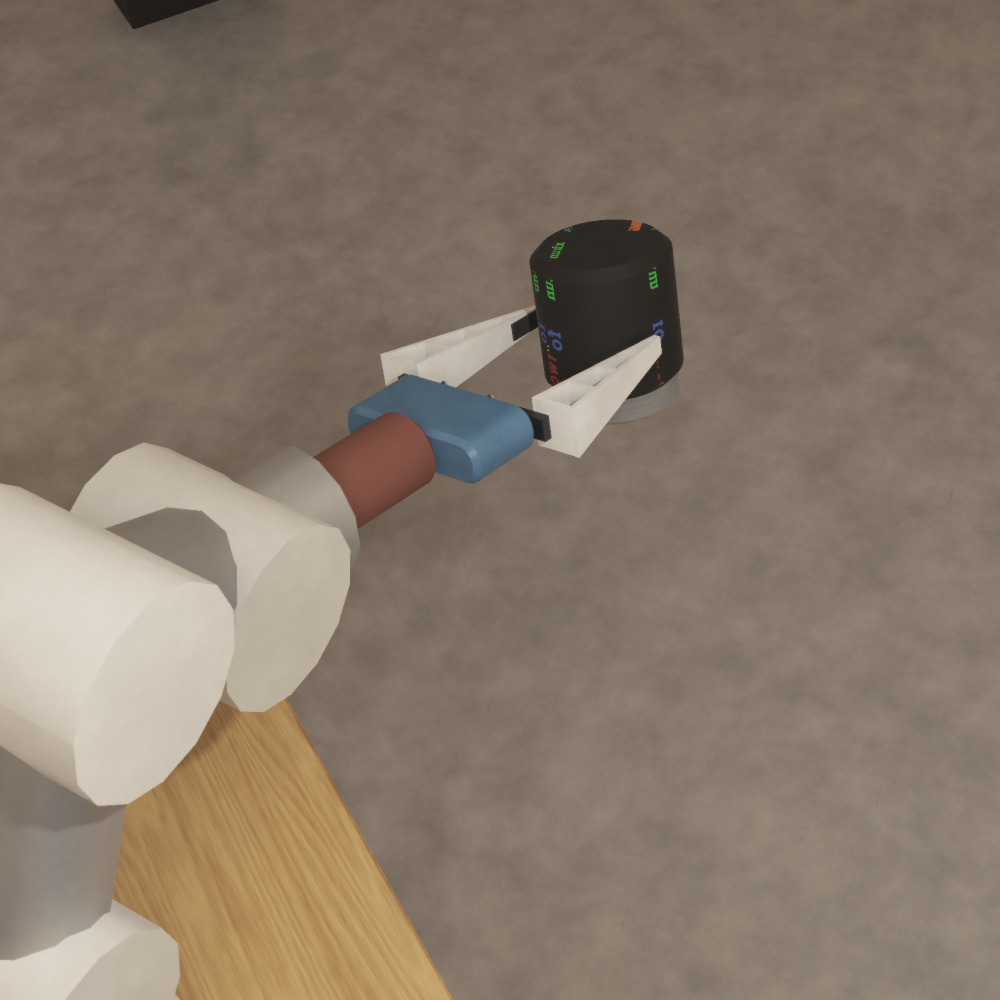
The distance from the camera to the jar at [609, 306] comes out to 115.9 cm.
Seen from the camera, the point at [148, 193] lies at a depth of 276.8 cm.
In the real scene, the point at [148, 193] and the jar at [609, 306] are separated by 171.7 cm, point to point.
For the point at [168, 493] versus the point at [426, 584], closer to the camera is the point at [168, 493].
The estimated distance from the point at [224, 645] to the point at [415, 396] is 29.5 cm.
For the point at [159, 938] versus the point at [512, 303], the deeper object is the point at [512, 303].
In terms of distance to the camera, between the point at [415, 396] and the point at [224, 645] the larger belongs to the point at [415, 396].
